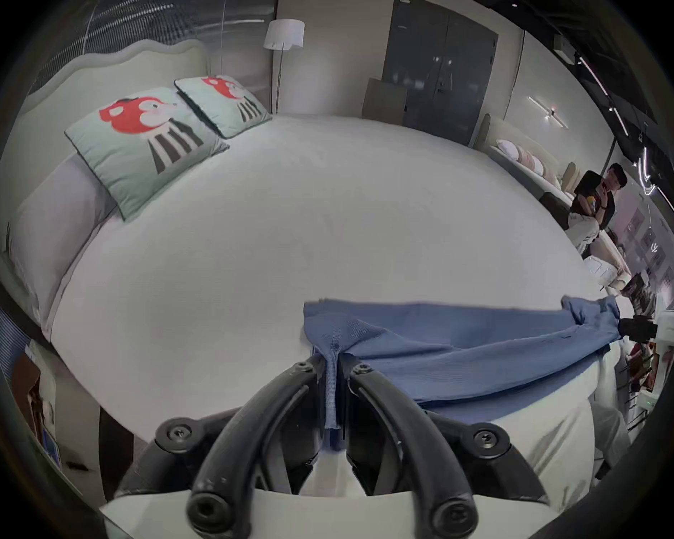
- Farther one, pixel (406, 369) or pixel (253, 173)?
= pixel (253, 173)
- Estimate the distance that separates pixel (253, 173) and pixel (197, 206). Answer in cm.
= 15.5
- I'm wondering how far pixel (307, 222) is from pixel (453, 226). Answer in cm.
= 27.0
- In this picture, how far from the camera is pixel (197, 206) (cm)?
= 31.7
